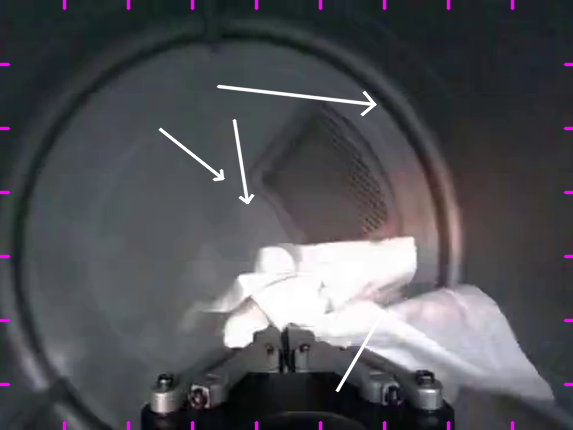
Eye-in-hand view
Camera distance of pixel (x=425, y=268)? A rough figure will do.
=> 0.56m
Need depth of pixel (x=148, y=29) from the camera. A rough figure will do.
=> 0.45m
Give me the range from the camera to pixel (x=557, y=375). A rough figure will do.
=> 0.40m
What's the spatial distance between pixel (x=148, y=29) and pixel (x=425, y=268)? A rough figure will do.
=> 0.48m
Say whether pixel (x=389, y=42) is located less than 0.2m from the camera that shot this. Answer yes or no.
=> no
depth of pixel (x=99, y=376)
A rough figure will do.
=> 0.51m
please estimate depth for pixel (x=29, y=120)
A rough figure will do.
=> 0.44m
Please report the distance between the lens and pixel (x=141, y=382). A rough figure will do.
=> 0.52m
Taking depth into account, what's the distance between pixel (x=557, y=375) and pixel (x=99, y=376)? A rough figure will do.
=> 0.54m
